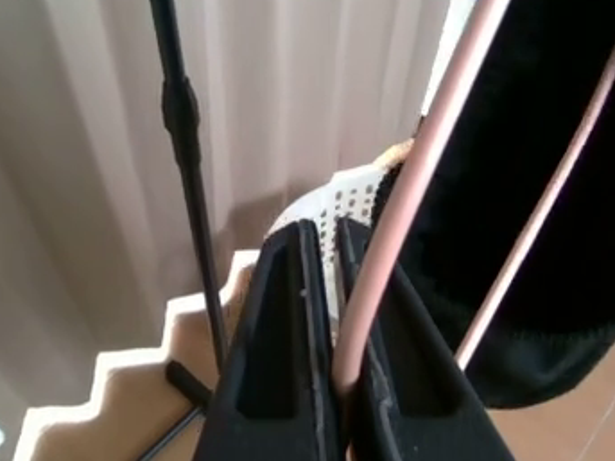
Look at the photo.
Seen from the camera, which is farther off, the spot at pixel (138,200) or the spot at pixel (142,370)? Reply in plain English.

Measured from the camera, the farther of the spot at pixel (138,200) and the spot at pixel (142,370) is the spot at pixel (142,370).

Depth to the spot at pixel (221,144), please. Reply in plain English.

The camera sees the spot at pixel (221,144) at a depth of 1.09 m.

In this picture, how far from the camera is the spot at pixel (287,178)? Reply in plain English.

The spot at pixel (287,178) lies at roughly 1.36 m from the camera.

